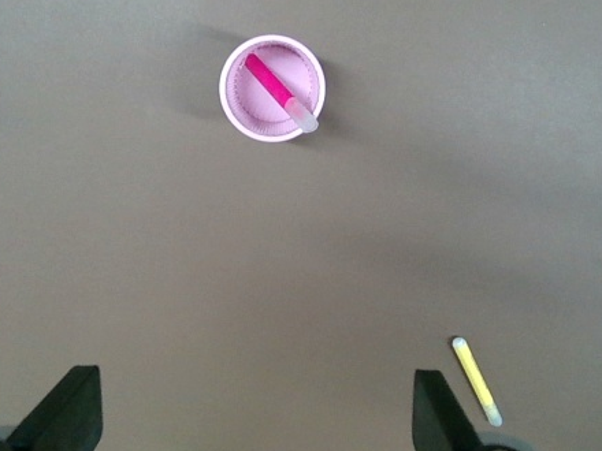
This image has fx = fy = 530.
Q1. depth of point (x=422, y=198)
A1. 23.0 in

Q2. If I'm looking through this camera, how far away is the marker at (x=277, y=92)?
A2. 18.6 in

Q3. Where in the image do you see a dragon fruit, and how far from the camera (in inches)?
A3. not in frame

